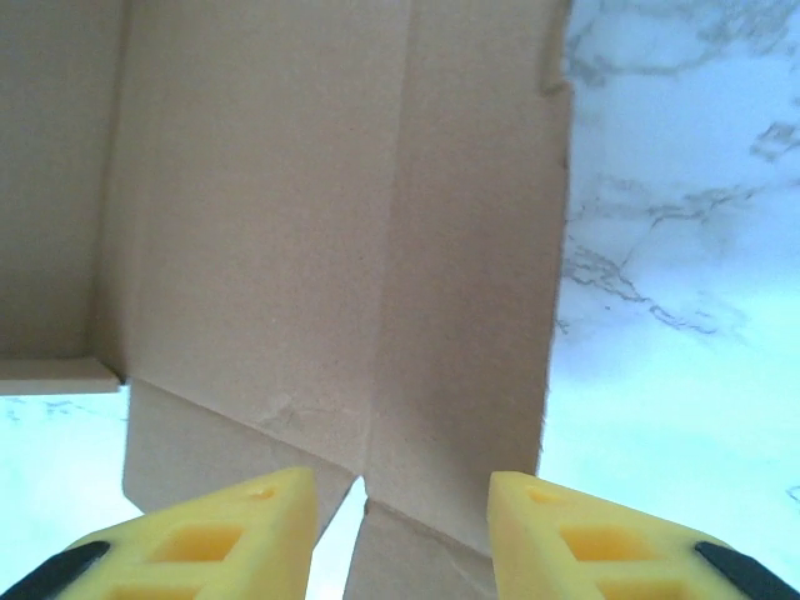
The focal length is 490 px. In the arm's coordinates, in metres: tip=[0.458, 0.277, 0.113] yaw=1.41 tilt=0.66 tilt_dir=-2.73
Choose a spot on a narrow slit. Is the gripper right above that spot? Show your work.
Narrow slit: at (361, 494)
Where the gripper would land: (496, 436)
Offset right in the picture: about -0.058 m
Offset up in the picture: about -0.028 m
Picture right, in the arm's axes = (cos(yaw), sin(yaw)) = (cos(1.41), sin(1.41)) = (0.160, 0.987)
Picture up, in the arm's axes = (-sin(yaw), cos(yaw)) = (-0.987, 0.160)
Move = offset right * picture right + offset up * picture up = -0.058 * (0.160, 0.987) + (-0.028) * (-0.987, 0.160) = (0.018, -0.062) m
Target = tip + move = (0.458, 0.277) + (0.018, -0.062) = (0.476, 0.215) m
Length of the move = sqrt(0.018^2 + (-0.062)^2) = 0.065 m
Lined up (within 0.02 m)? 0.065 >= 0.02, so no
